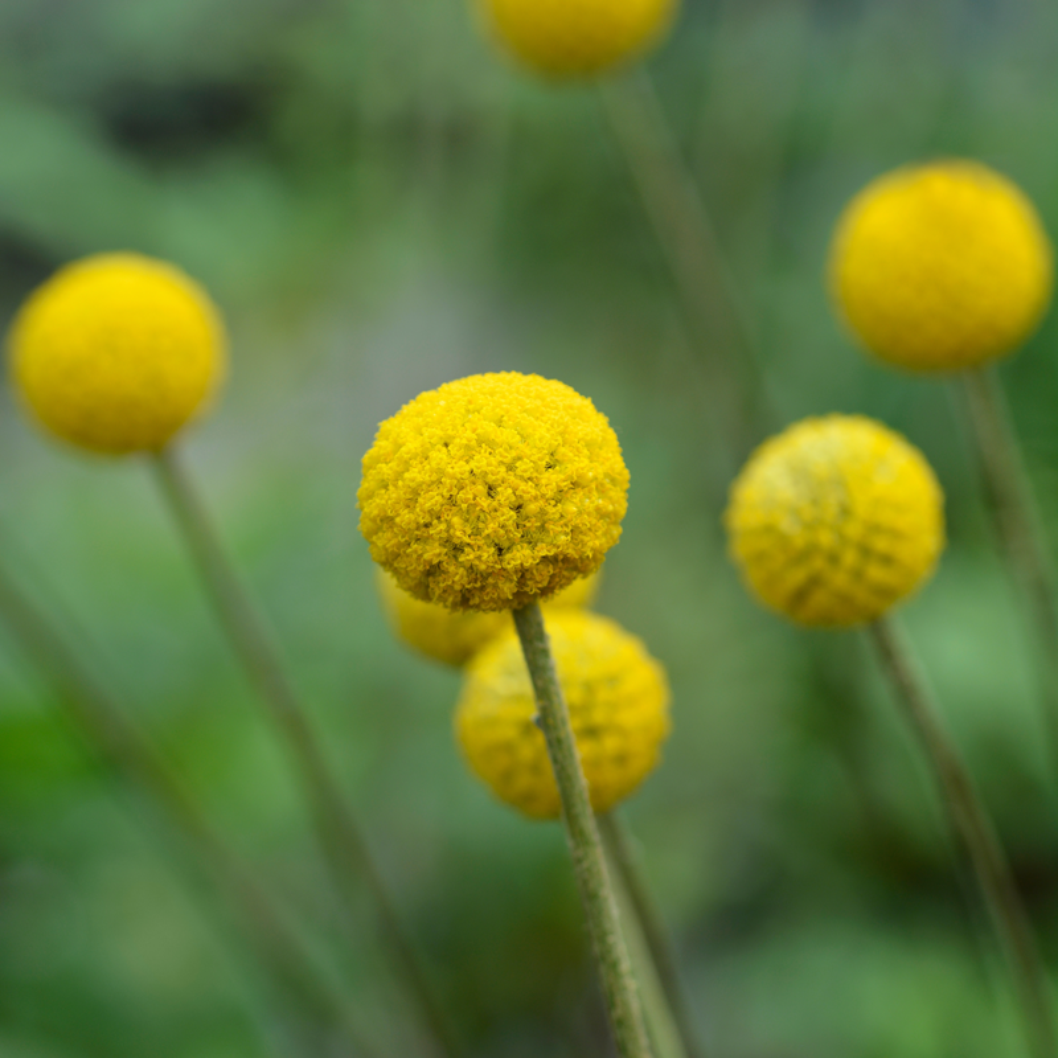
Need depth of the yellow pollen-like florets seen at 493,491 from the camera.
1: 0.152 m 2: 0.093 m 3: 0.056 m
1
what is distance of pixel 881,591 to the camera
1: 0.199 m 2: 0.288 m 3: 0.415 m
1
Are the camera and pixel 574,536 separated by more than 0.07 m?
1: Yes 2: No
1
Give me the range from the camera to pixel 411,541.
1: 0.153 m 2: 0.293 m 3: 0.561 m 4: 1.075 m
1
How much is the distance from the yellow pollen-like florets seen at 493,491 to pixel 586,684?
1: 0.048 m 2: 0.030 m 3: 0.077 m
1
Tell me how far into the scene pixel 586,684 sits, measured from the camera.
1: 0.049 m 2: 0.097 m 3: 0.193 m
3
